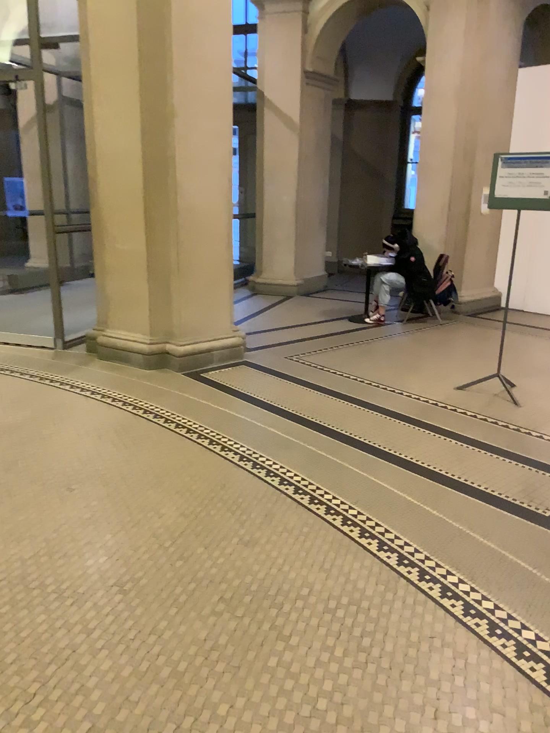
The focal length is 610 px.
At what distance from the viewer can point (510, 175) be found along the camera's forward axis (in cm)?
444

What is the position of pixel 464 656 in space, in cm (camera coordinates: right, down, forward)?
(64, 98, 208)

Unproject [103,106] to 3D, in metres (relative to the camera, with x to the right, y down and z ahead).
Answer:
(-1.40, -2.12, 4.92)

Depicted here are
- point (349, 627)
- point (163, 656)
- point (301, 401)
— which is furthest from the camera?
point (301, 401)

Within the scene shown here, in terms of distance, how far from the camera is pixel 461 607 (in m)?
2.31

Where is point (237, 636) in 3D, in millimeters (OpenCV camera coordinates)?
(-129, 945, 2143)

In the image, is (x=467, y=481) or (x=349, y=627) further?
(x=467, y=481)

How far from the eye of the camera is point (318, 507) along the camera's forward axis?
3029mm

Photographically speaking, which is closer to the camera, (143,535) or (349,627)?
(349,627)

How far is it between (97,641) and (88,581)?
357mm

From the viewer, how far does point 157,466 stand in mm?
3435

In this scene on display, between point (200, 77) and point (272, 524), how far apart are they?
144 inches

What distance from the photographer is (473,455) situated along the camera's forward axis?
3.64 meters

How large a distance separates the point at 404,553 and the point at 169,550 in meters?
1.02

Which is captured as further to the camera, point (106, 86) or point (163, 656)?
point (106, 86)

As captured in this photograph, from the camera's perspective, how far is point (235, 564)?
256 cm

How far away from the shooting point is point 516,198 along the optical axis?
4452 millimetres

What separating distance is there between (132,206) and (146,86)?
94 centimetres

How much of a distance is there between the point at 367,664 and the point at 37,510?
1739 millimetres

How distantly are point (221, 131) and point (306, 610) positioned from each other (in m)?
3.93

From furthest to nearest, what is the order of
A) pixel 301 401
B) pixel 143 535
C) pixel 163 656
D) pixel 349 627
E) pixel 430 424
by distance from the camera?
1. pixel 301 401
2. pixel 430 424
3. pixel 143 535
4. pixel 349 627
5. pixel 163 656

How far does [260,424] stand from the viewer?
13.4 feet

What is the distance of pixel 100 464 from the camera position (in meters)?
3.44
